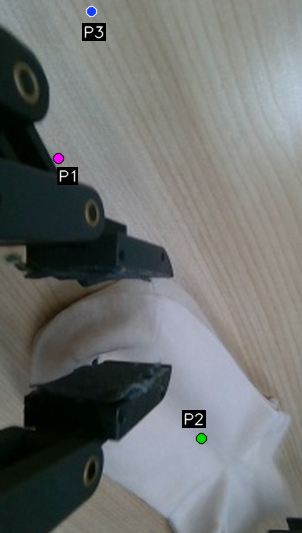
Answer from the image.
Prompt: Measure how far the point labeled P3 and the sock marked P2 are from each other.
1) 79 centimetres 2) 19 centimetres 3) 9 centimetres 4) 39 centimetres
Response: 2

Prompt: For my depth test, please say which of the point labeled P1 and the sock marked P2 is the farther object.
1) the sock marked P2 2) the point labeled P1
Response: 1

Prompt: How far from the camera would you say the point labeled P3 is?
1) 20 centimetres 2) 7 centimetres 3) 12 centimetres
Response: 3

